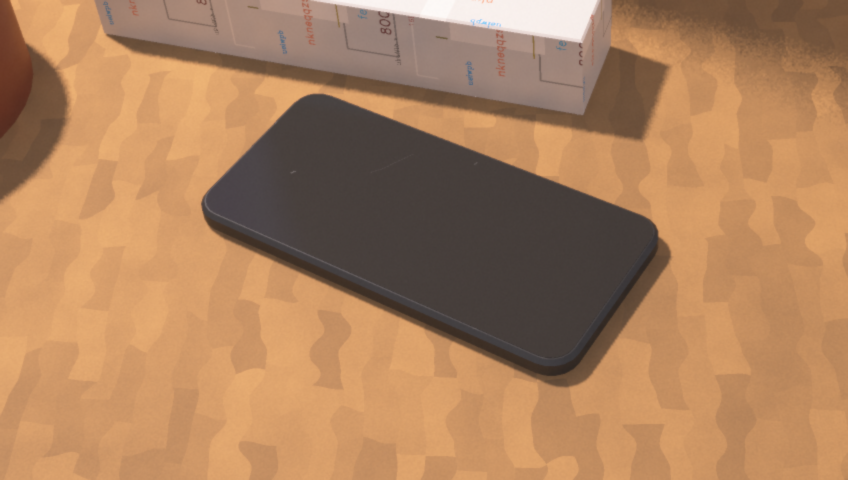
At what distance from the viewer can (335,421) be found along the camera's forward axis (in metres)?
0.474

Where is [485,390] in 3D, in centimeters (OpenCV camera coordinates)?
(1.9, 4.7, 47.8)

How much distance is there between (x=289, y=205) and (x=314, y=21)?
0.081 metres

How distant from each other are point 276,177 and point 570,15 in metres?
0.120

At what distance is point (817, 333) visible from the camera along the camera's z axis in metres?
0.482

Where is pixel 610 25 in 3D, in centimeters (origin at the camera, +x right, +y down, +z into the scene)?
(7.1, -8.2, 57.6)

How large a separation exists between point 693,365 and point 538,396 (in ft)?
0.164

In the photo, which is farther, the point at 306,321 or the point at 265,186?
the point at 265,186

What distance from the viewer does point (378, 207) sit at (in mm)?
524

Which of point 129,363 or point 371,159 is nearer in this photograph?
point 129,363

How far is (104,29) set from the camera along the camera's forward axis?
2.009 feet

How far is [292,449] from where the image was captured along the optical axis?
46.8 centimetres

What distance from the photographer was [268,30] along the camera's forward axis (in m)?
0.581

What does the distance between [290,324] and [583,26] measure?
5.87 inches

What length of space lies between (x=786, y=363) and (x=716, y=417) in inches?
1.22

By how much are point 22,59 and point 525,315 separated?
0.233 meters

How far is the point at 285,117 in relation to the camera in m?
0.560

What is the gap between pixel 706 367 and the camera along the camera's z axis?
0.477m

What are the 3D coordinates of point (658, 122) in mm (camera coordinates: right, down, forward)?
(86, -43, 554)

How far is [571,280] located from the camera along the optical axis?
0.495m
